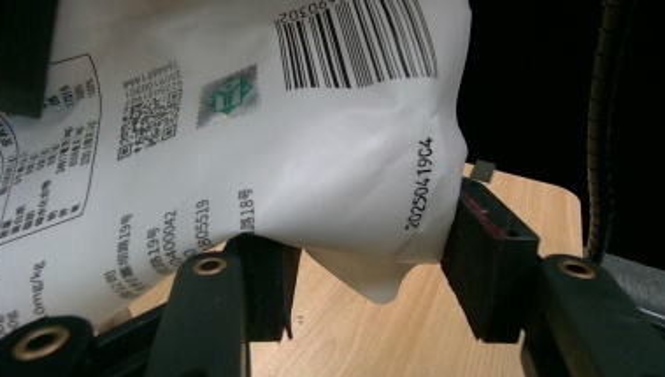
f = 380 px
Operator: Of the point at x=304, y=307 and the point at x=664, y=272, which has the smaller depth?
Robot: Looks like the point at x=304, y=307.
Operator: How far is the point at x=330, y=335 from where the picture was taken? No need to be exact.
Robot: About 23 cm.
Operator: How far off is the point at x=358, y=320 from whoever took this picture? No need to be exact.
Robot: 24 cm or so.
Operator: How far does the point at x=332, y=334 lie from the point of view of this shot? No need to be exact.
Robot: It's roughly 23 cm from the lens.
